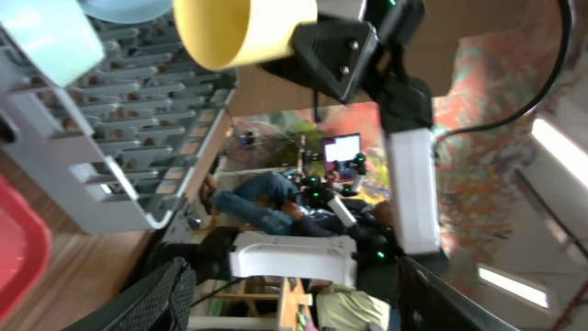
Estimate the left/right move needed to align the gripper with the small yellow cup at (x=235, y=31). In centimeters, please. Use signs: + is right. -4.0
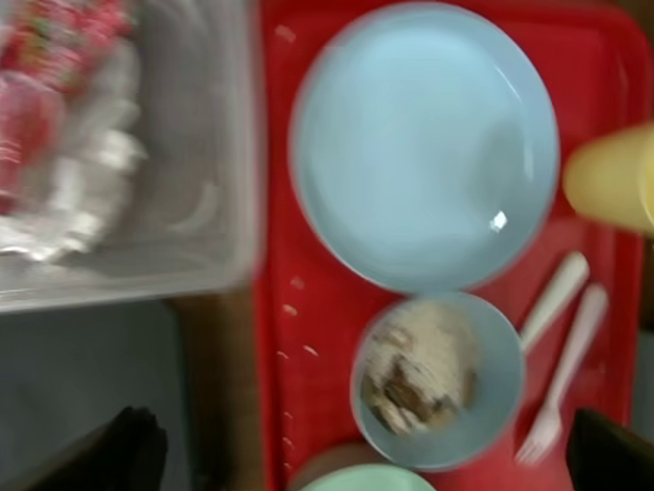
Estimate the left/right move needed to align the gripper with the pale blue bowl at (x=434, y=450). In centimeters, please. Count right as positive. 4.7
